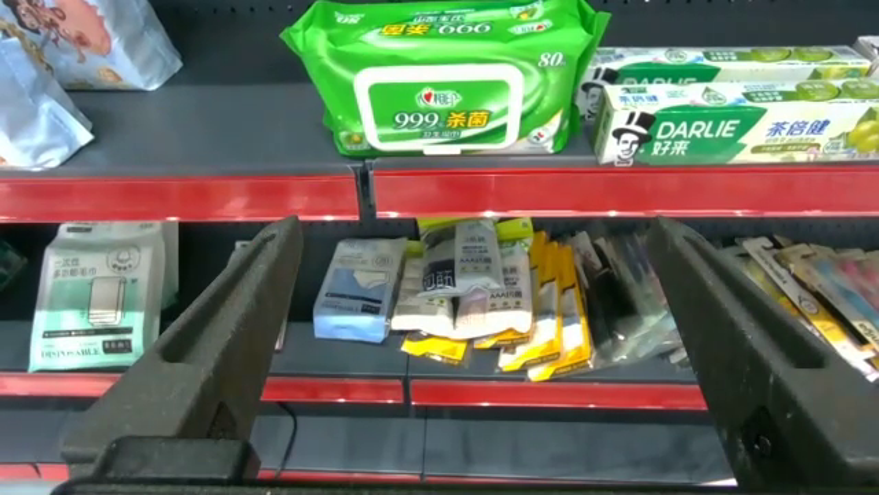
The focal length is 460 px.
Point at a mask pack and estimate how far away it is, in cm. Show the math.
Pixel: (95, 297)
Edge pixels: (37, 297), (161, 297)
Size in pixels = 161 - 37 = 124 px
Real size ~ 19.4 cm
Distance = focal length * real size / size in pixels = 460 * 19.4 / 124 = 72.0 cm
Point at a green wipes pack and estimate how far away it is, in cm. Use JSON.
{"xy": [442, 76], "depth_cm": 30.9}
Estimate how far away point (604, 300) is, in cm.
71.4
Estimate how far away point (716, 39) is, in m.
0.494
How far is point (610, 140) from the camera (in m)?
0.346
